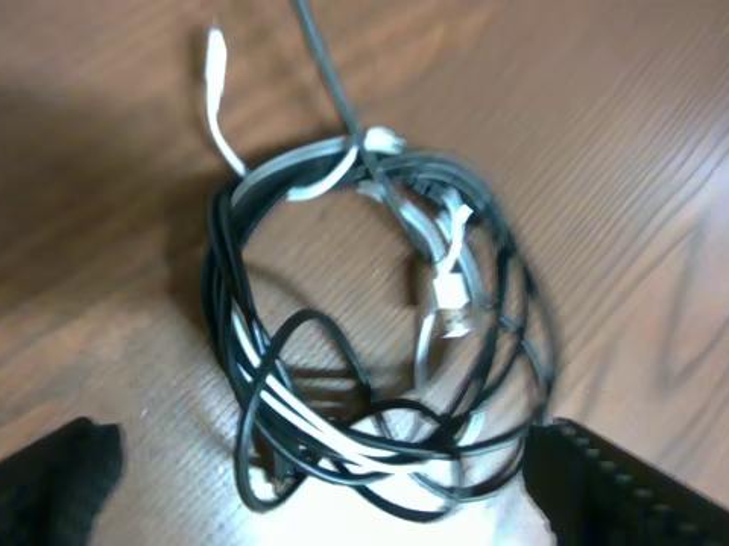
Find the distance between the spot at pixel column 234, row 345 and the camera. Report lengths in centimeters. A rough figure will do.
about 18 centimeters
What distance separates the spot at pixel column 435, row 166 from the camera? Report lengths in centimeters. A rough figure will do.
about 22 centimeters
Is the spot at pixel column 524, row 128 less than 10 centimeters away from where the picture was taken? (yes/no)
no
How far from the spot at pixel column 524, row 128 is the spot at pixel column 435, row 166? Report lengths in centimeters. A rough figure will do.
about 8 centimeters
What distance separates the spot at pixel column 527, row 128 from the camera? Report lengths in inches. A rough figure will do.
about 11 inches
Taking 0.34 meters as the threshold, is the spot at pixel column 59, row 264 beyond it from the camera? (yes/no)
no
